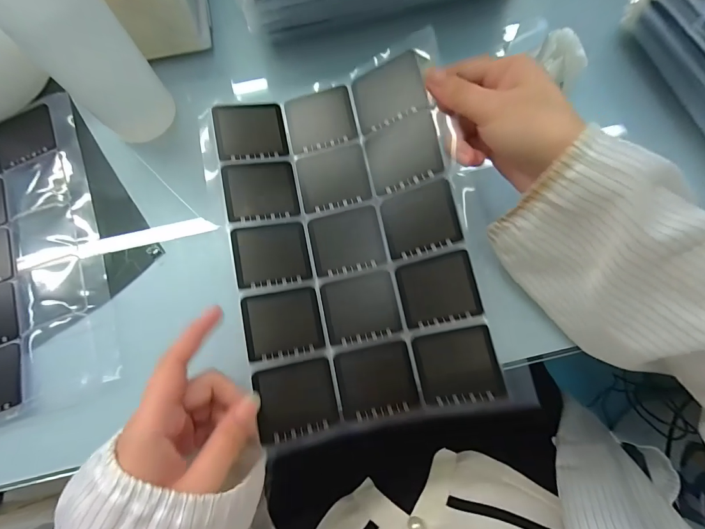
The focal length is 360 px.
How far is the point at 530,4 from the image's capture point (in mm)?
454

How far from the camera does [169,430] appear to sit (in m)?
0.206

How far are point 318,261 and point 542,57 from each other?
26.2cm

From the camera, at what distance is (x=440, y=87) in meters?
0.253

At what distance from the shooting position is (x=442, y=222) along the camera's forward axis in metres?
0.261

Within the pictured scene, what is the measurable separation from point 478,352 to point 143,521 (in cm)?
21.1

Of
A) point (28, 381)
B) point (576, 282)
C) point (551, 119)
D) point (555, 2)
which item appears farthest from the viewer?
point (555, 2)

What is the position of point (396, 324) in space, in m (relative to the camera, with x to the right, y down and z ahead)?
(0.033, 0.045, 0.267)

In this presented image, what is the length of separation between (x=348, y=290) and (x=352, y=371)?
60 millimetres

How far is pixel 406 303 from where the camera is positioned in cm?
26.7

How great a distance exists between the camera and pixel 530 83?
0.227m

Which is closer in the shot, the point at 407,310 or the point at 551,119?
the point at 551,119

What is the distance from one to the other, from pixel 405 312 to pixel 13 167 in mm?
371

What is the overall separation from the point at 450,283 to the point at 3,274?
0.362 m

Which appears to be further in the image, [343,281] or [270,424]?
[343,281]

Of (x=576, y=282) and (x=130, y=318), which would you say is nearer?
(x=576, y=282)

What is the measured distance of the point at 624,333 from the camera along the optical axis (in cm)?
23.0

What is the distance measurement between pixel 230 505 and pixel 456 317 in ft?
0.591

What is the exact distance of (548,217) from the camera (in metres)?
0.228

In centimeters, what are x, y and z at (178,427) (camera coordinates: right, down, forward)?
(-10.3, 9.7, 21.3)

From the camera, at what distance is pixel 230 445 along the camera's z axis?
217 millimetres

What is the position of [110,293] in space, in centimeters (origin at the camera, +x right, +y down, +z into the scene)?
(-19.8, 2.4, 29.4)

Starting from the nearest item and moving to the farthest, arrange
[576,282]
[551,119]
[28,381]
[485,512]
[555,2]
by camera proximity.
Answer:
1. [551,119]
2. [576,282]
3. [28,381]
4. [485,512]
5. [555,2]
